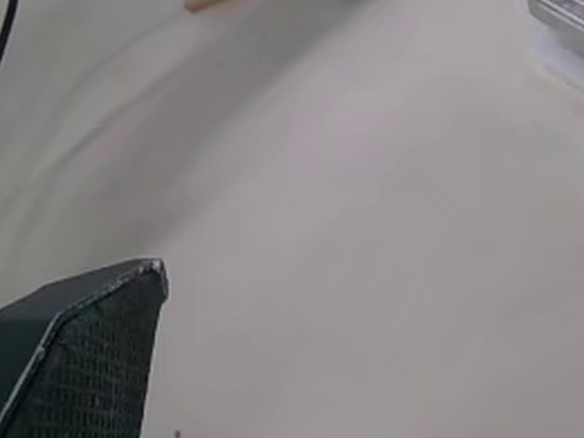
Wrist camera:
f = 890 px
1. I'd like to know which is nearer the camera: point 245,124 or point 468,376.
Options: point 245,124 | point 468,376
point 468,376
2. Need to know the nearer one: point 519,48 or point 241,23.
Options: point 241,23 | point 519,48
point 519,48
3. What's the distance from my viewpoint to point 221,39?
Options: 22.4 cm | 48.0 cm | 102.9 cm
48.0 cm
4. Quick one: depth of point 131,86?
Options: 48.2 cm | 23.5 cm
48.2 cm
